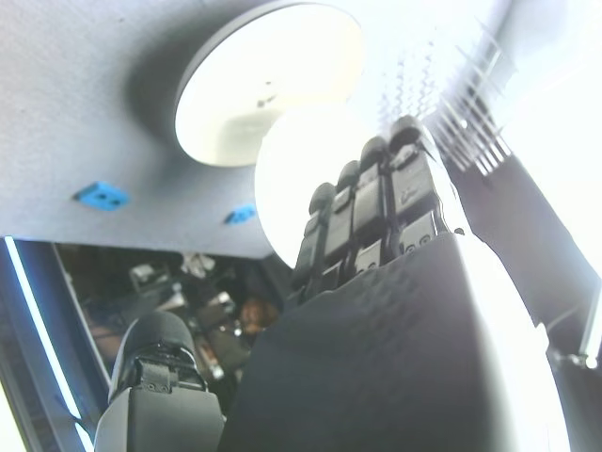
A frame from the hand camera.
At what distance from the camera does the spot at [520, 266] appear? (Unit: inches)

About 26.9 in.

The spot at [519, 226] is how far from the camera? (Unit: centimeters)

About 67.3 cm.

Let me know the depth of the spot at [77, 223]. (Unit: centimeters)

About 32.5 cm.

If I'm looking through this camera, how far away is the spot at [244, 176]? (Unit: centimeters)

About 43.2 cm.

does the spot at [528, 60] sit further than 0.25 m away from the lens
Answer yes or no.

Yes.

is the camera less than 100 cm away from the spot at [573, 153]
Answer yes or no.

Yes.

